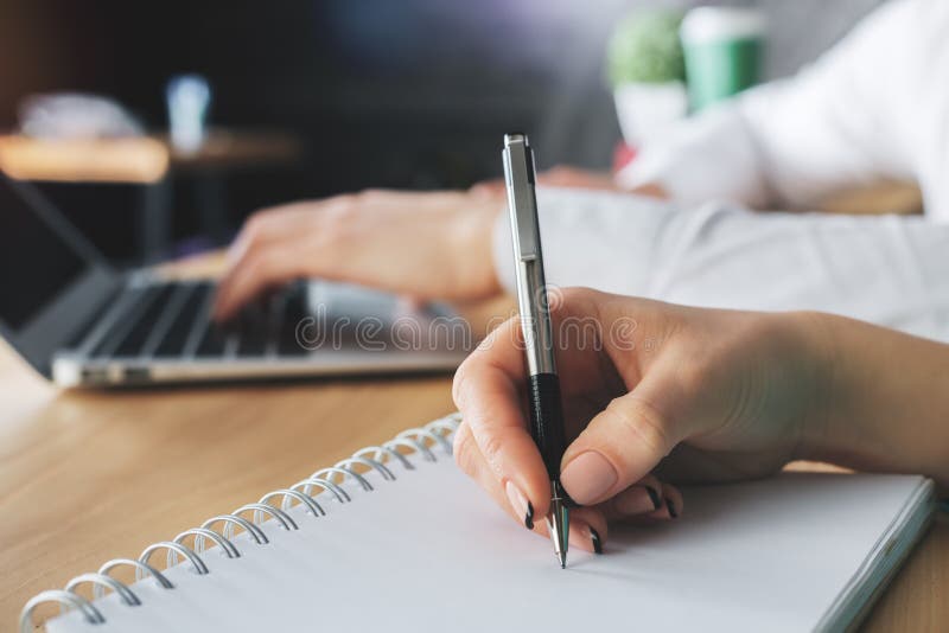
(1) Which one is closer up, the pen clip or the green cup?
Solution: It's the pen clip.
(2) Determine whether the pen seen at [537, 333] or the pen clip is larger by longest dimension.
Solution: The bigger one is the pen.
(3) The pen seen at [537, 333] width? Give it in cm.
Solution: Around 0.8 cm across.
(4) How wide should I open the fingers to get around the green cup? Give it in cm.
Solution: 9.0 cm wide.
(5) The laptop keyboard and the pen seen at [537, 333]: which one is nearer to the camera?
Solution: The pen sits closer.
